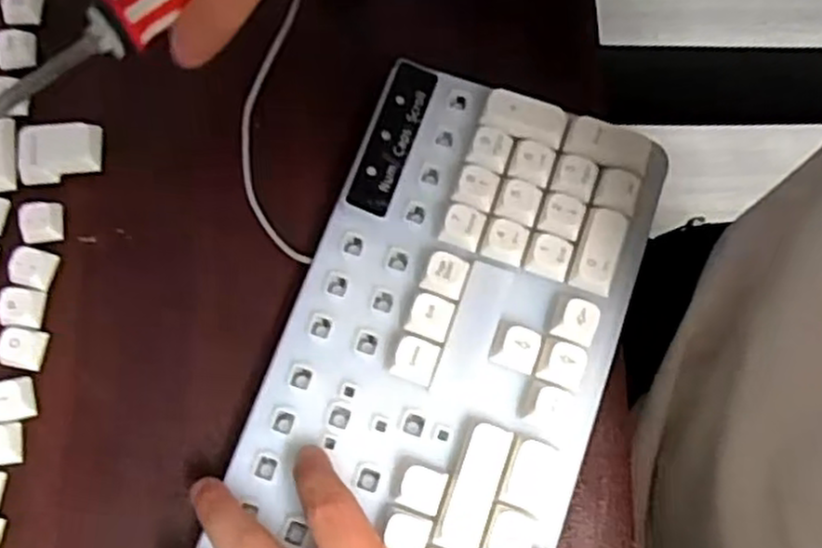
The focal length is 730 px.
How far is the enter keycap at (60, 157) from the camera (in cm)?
33.7
